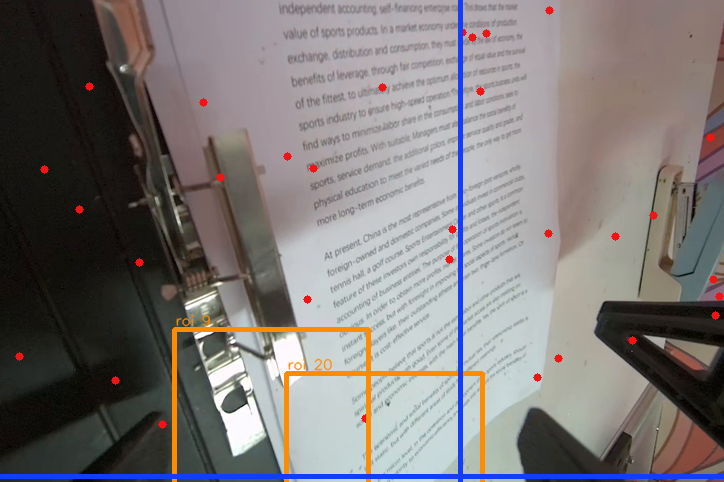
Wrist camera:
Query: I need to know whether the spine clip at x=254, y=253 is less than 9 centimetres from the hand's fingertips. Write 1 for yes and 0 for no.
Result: 1
